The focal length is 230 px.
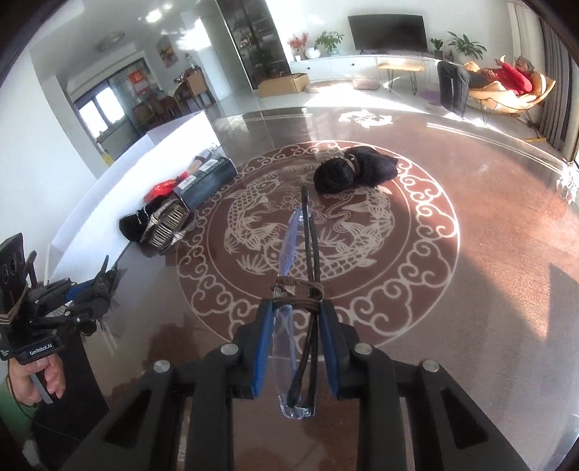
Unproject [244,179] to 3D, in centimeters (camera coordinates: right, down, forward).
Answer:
(-7.2, -9.1, 35.1)

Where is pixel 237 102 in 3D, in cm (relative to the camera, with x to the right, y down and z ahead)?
(-81.7, -208.8, 303.1)

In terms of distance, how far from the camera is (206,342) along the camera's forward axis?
0.188 m

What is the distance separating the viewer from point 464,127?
0.998 ft

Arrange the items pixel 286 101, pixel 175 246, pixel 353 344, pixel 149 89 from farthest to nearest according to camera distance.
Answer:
pixel 149 89
pixel 286 101
pixel 175 246
pixel 353 344

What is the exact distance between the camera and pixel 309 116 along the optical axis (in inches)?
18.10

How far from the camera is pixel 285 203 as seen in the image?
280 millimetres

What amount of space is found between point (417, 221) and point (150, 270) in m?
0.350

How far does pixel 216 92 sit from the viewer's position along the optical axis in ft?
11.787

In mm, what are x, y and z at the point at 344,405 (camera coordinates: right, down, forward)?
(39, 122, 125)

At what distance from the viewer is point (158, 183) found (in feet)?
1.253

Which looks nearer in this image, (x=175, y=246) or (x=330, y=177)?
(x=330, y=177)

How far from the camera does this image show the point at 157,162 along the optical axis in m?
0.366

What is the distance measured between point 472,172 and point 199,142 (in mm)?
513

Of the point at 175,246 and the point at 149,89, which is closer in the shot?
the point at 175,246

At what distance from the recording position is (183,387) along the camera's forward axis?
0.191 ft

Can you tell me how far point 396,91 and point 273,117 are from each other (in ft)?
7.022

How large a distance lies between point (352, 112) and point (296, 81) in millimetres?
2484

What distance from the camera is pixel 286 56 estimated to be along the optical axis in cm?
234.7

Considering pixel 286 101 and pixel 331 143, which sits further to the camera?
pixel 286 101

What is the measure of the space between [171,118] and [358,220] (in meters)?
4.861

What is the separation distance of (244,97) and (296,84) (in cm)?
119.7

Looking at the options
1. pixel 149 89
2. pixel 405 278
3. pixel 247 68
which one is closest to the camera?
pixel 405 278
